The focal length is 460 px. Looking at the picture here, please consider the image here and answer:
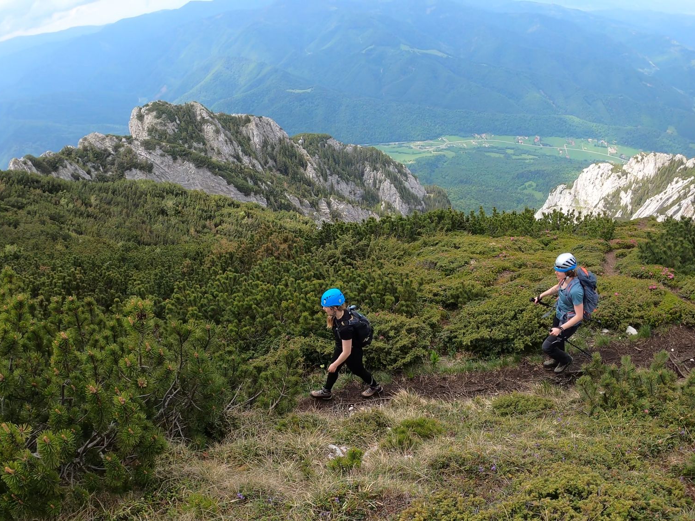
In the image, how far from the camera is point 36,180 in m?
42.2

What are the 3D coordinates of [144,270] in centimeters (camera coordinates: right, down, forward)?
(-649, 33, 1548)

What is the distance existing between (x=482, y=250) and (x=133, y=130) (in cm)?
8333

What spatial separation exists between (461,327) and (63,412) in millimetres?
6857

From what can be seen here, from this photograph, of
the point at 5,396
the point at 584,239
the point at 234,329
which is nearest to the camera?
the point at 5,396

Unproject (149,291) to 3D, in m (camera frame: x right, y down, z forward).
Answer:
(-4.95, 0.80, 12.09)

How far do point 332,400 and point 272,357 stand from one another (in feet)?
4.25

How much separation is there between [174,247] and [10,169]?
35022 mm

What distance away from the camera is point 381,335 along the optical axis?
28.8 ft

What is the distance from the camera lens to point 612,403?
5.51m

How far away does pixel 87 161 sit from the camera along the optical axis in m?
62.7

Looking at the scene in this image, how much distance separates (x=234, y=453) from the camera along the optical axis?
5.36 metres

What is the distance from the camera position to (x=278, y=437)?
5.62 metres

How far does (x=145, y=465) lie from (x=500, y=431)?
150 inches

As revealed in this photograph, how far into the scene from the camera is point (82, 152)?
6369cm

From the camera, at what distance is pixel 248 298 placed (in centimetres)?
988

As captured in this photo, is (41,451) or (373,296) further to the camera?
(373,296)

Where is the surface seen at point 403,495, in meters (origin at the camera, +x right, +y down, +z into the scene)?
(0.52, 2.17, 4.23)

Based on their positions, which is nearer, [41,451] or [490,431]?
[41,451]

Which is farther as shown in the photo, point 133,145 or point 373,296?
point 133,145

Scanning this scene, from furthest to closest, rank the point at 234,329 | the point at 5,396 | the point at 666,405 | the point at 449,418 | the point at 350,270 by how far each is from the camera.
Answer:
1. the point at 350,270
2. the point at 234,329
3. the point at 449,418
4. the point at 666,405
5. the point at 5,396

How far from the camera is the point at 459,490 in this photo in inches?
165

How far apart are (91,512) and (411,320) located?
6.11 meters
